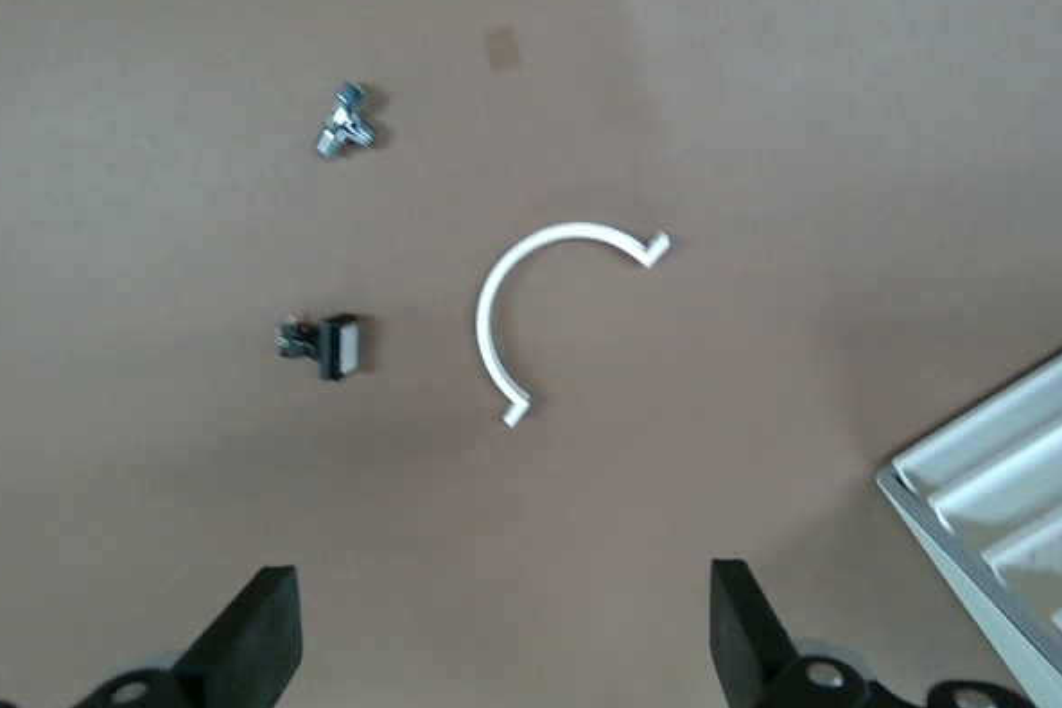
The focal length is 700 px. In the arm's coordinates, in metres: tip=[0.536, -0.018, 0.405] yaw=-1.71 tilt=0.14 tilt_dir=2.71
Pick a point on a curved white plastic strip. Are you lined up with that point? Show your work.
Curved white plastic strip: pixel (601, 233)
Where the gripper would land: (560, 280)
Offset right in the image: about 0.033 m
Offset up in the image: about 0.039 m
Image right, in the arm's axes = (cos(yaw), sin(yaw)) = (cos(-1.71), sin(-1.71)) = (-0.139, -0.990)
Image up, in the arm's axes = (-sin(yaw), cos(yaw)) = (0.990, -0.139)
Move = offset right * image right + offset up * image up = 0.033 * (-0.139, -0.990) + 0.039 * (0.990, -0.139) = (0.034, -0.038) m
Goal = tip + move = (0.536, -0.018) + (0.034, -0.038) = (0.570, -0.056) m
Distance to move = sqrt(0.034^2 + (-0.038)^2) = 0.051 m
Lined up (within 0.02 m)? 0.051 >= 0.02, so no
